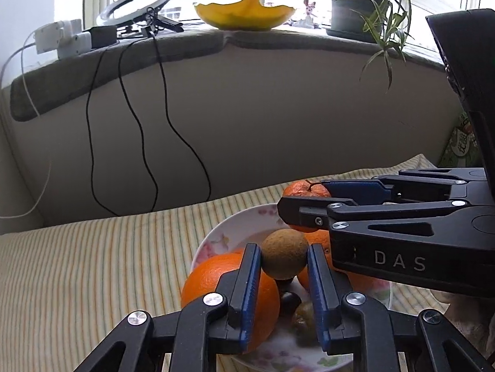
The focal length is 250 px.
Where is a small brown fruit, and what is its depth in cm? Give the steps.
Position in the image: (285, 247)
Edge pixels: (284, 229), (284, 279)
Size in pixels = 279 − 229 = 50 px
Actual size ≈ 2.5 cm
Distance = focal length × actual size ÷ size in pixels = 250 × 2.5 ÷ 50 = 12.5 cm
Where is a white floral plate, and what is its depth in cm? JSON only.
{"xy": [278, 355], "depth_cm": 15.7}
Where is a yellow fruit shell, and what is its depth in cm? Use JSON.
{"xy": [248, 15], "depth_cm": 33.8}
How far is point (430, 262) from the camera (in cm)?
7.0
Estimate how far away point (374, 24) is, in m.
0.336
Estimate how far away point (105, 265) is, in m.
0.214
